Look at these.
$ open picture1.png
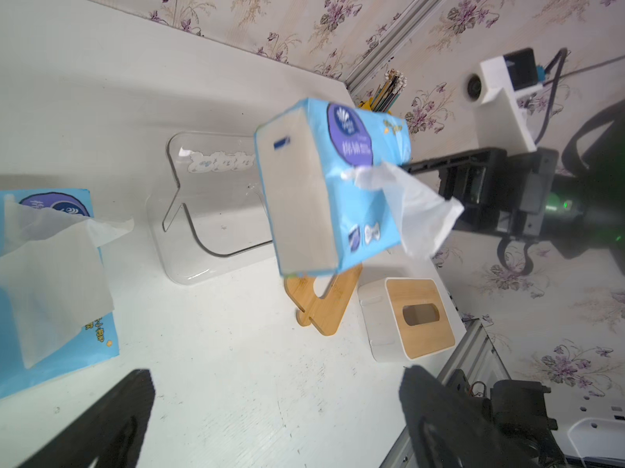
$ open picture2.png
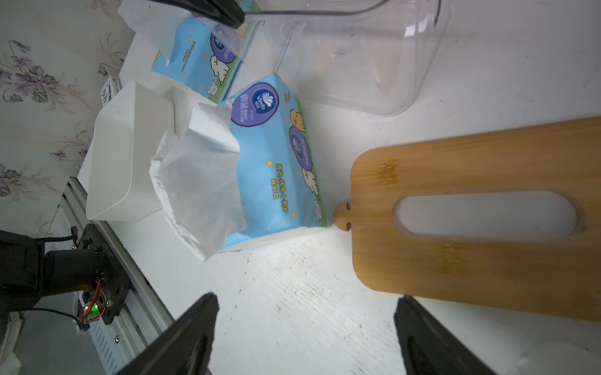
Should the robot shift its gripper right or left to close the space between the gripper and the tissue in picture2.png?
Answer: left
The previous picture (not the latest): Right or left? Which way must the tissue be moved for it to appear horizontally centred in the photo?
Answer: right
